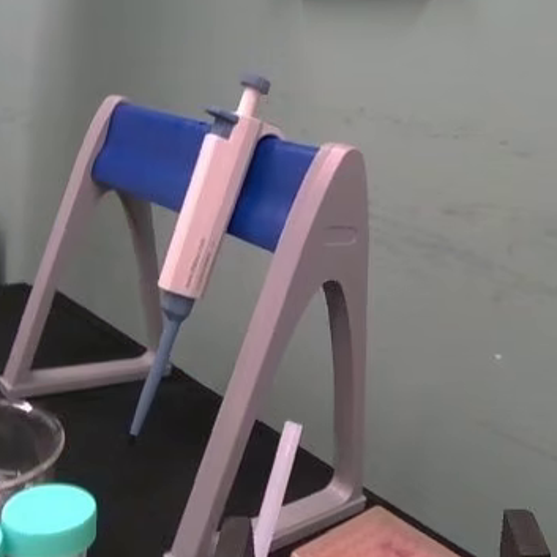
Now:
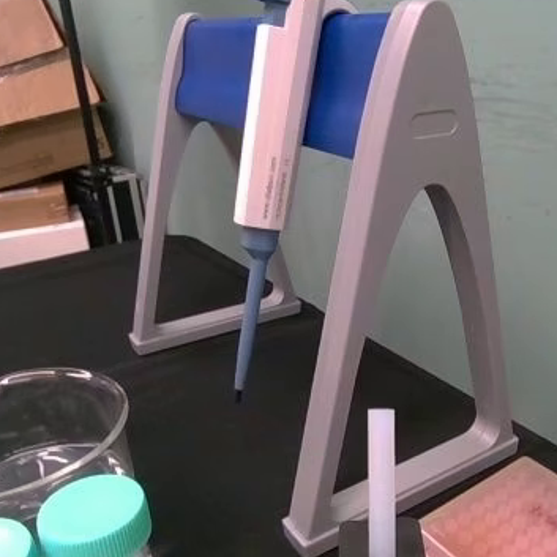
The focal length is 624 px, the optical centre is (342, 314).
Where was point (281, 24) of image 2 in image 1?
[227, 137]
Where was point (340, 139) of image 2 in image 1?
[261, 234]
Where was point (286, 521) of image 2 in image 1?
[168, 555]
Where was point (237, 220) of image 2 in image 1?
[161, 284]
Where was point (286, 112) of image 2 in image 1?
[219, 205]
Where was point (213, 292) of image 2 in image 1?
[83, 347]
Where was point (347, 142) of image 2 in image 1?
[269, 238]
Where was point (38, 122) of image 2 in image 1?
out of view
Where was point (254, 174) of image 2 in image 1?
[184, 249]
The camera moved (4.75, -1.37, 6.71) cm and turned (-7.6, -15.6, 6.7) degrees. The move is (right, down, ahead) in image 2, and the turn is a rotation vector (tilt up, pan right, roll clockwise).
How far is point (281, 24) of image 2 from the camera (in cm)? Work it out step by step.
Same point in image 1: (227, 137)
Lens distortion: small
Without the rotation = (227, 137) rotated by (7.6, 15.6, -6.7) degrees = (371, 53)
Shift in x = 371 - 281 = 90 px
Pixels from centre = 371 - 342 = 29 px
Depth = (focal length × move right - pixels from centre × move ahead) / shift = (624 × 4.75 - 29 × 6.71) / 90 = (2964 - 194.59) / 90 = 2769.41 / 90 = 30.8 cm
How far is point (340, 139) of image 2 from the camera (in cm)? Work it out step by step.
Same point in image 1: (261, 234)
Lens distortion: small
Without the rotation = (261, 234) rotated by (7.6, 15.6, -6.7) degrees = (418, 148)
Shift in x = 418 - 340 = 78 px
Pixels from centre = 418 - 342 = 76 px
Depth = (focal length × move right - pixels from centre × move ahead) / shift = (624 × 4.75 - 76 × 6.71) / 78 = (2964 - 509.96) / 78 = 2454.04 / 78 = 31.5 cm
